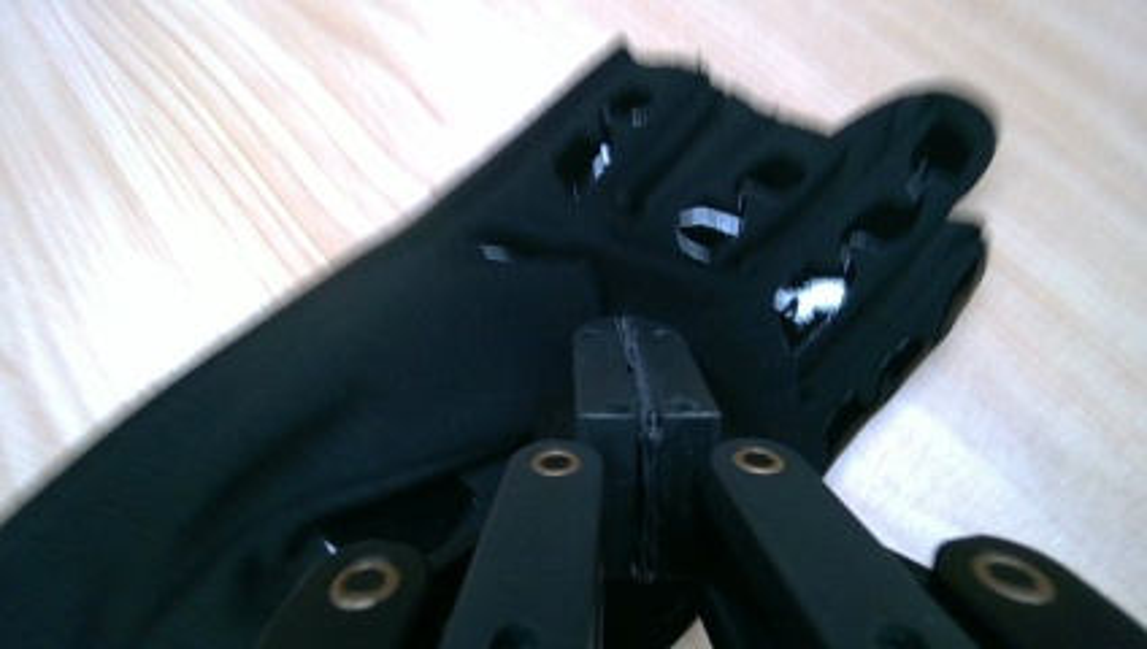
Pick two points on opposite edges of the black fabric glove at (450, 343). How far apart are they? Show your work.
True span: about 17.7 cm
Opposite edges: (81, 457), (975, 181)
Span in the image = sqrt((975 - 81)^2 + (457 - 181)^2) = 936 px
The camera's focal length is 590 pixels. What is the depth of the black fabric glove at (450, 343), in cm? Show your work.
Depth = focal length * true span / span in the image = 590 * 17.7 / 936 = 11.2 cm
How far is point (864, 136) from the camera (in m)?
0.130
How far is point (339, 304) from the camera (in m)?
0.112
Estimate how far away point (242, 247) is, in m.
0.135
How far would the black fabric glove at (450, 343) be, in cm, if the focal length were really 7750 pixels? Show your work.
Depth = focal length * true span / span in the image = 7750 * 17.7 / 936 = 146.6 cm
